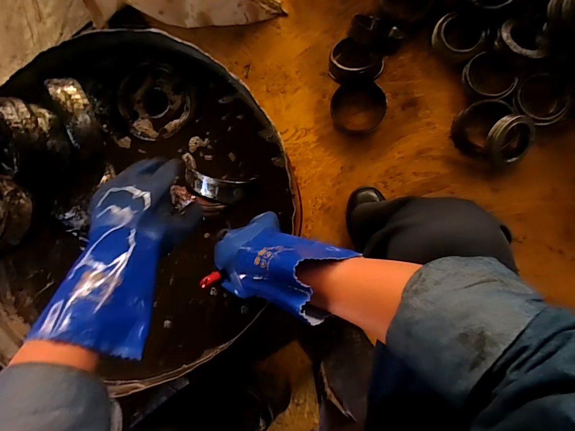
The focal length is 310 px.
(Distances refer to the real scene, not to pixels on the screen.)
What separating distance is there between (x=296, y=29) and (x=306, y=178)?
1.225 ft

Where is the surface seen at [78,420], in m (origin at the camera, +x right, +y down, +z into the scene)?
(-0.165, 0.162, 0.247)

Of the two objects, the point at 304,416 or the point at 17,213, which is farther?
the point at 304,416

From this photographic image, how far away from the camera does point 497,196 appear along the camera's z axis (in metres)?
0.68

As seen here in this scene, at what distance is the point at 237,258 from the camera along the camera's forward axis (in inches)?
13.76

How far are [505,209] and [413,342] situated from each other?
58.1 cm

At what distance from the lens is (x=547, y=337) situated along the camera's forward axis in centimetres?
19.5

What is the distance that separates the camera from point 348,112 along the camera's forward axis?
2.403 ft

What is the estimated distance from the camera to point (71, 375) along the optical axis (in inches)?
10.17

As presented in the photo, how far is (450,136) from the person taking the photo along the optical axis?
0.70 m

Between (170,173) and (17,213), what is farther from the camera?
(17,213)

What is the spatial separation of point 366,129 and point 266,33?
1.163 ft

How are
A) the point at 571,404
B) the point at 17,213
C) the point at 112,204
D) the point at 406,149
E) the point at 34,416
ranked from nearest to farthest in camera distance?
1. the point at 571,404
2. the point at 34,416
3. the point at 112,204
4. the point at 17,213
5. the point at 406,149

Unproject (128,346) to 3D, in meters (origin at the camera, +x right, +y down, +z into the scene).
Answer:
(-0.152, 0.126, 0.301)

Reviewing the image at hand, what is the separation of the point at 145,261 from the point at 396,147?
59.3cm

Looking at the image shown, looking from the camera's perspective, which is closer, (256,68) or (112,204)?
(112,204)

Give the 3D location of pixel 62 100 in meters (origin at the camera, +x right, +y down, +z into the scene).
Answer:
(-0.325, -0.167, 0.452)

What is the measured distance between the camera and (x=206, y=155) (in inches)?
19.71

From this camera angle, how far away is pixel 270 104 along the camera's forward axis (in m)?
0.78

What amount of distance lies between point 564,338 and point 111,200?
0.41 metres

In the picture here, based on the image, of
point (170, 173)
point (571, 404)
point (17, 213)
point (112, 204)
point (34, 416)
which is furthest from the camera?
point (17, 213)

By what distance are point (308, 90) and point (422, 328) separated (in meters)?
0.66

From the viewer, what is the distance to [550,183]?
2.076ft
